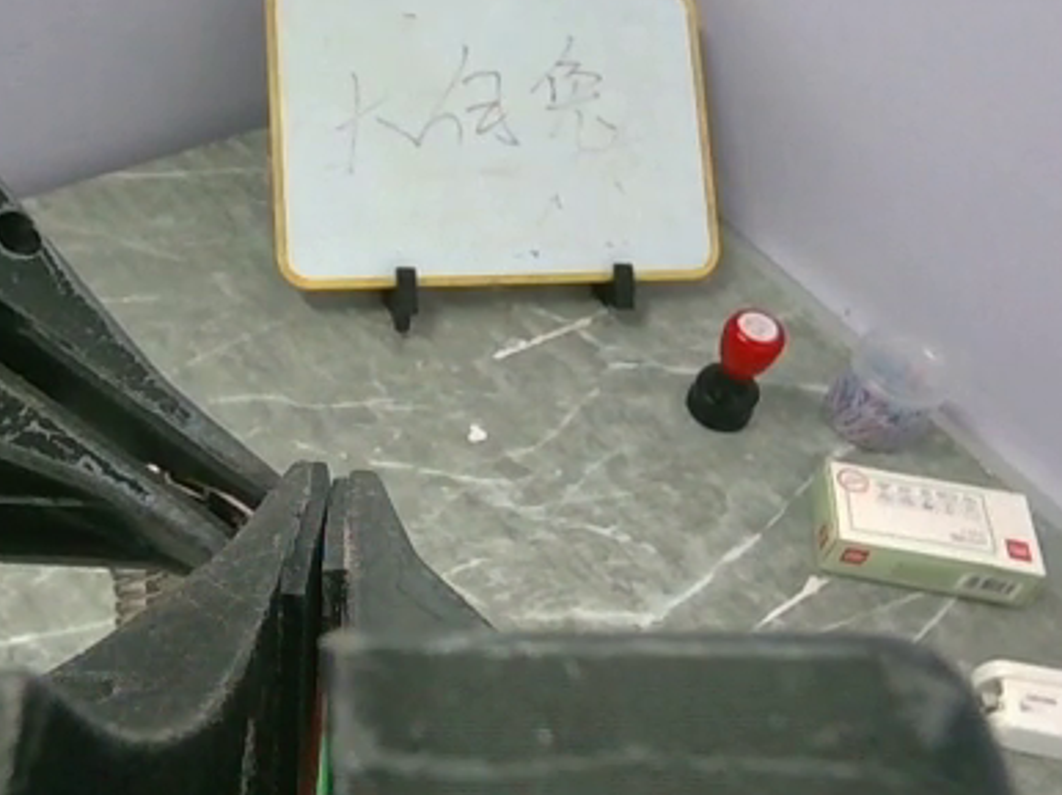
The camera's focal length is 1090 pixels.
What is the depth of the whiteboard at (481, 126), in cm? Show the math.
Physical size ~ 29.6 cm
Opposite edges: (273, 132), (702, 120)
Apparent size = sqrt((702 - 273)**2 + (132 - 120)**2) = 429 px
Distance = focal length * physical size / apparent size = 1090 * 29.6 / 429 = 75.2 cm
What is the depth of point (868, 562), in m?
0.594
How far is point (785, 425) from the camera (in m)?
0.678
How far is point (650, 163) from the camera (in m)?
0.735
